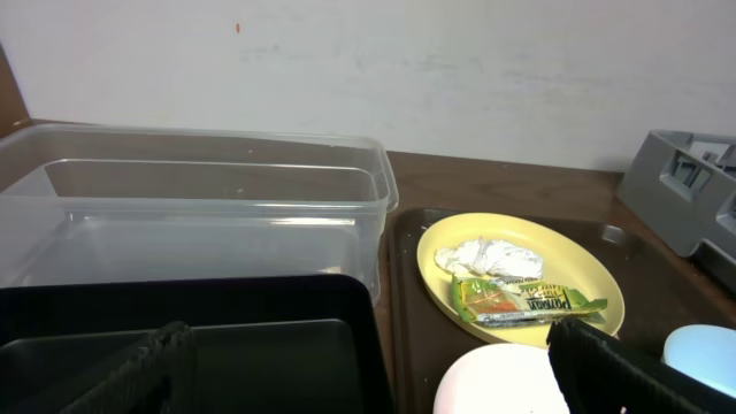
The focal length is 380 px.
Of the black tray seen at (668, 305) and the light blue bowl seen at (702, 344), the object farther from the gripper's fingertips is the black tray.
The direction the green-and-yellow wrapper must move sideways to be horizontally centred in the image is left.
